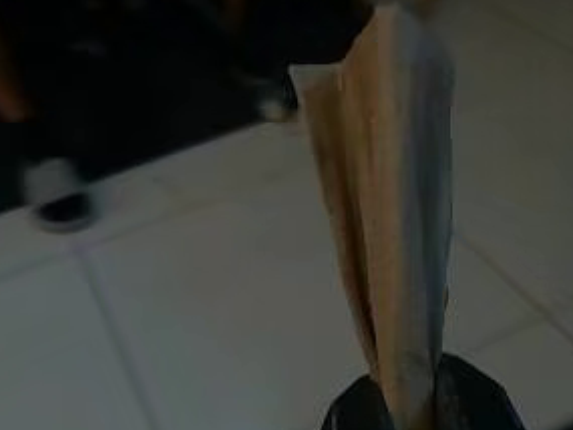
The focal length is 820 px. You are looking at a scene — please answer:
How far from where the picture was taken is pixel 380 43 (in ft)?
0.38

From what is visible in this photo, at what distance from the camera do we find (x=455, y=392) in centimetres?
8.6

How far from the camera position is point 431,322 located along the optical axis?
0.10 meters

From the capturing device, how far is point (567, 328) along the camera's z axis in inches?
43.67

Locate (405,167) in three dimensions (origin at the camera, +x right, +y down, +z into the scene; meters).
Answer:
(0.015, -0.006, 0.107)

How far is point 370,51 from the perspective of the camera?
0.12 m

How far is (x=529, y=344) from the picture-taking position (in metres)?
1.10

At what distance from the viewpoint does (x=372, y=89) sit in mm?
115

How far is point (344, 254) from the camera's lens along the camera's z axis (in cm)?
11.7

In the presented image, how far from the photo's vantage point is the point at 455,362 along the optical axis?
0.10 m

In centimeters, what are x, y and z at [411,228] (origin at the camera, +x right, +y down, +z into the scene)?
(1.6, 0.2, 10.4)
